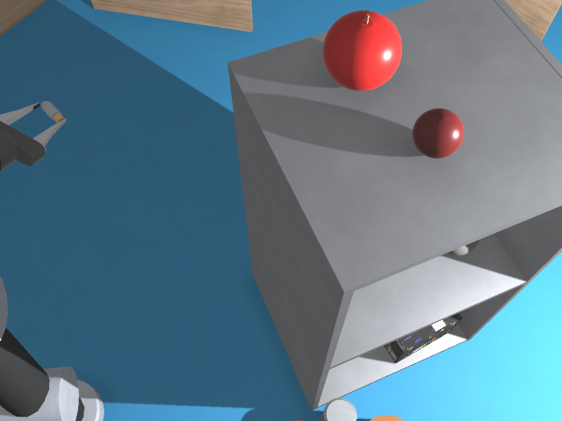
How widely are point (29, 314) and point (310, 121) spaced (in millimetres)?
807

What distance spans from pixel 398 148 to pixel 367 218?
88 mm

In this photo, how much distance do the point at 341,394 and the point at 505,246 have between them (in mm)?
410

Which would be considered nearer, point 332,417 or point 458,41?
point 458,41

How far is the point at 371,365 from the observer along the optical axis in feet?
3.462

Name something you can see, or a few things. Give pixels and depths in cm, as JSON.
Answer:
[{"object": "plug", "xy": [52, 111], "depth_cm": 107.5}, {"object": "ball", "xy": [437, 133], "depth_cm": 52.3}]

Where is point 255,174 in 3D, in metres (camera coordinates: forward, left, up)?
(0.712, 0.033, 0.045)

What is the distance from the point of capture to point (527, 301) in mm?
1127

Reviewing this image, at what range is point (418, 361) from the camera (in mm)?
1061

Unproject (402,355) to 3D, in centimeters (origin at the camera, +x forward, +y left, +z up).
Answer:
(101.3, -21.9, -26.2)

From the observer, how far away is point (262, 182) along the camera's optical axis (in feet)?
2.246

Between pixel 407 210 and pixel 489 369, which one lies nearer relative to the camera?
pixel 407 210

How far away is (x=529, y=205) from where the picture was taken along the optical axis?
53.5cm

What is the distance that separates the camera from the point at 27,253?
1.179 m

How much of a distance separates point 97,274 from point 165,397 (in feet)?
0.971

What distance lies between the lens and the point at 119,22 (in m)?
1.508

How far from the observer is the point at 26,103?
4.504 ft

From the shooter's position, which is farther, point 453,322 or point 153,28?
point 153,28
